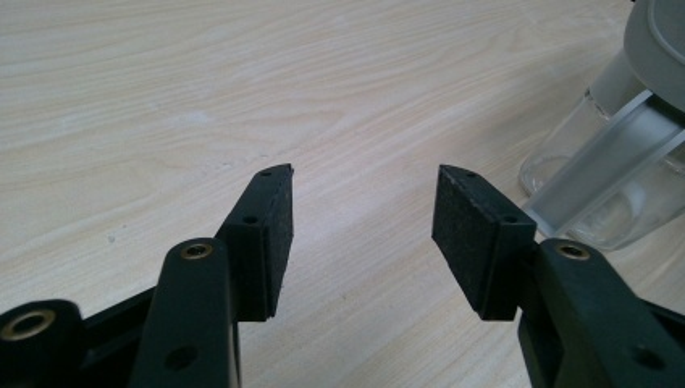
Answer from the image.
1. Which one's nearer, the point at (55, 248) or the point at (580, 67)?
The point at (55, 248).
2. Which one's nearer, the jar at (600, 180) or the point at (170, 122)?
The jar at (600, 180).
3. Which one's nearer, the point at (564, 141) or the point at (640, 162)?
The point at (640, 162).
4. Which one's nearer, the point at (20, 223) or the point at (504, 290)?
The point at (504, 290).
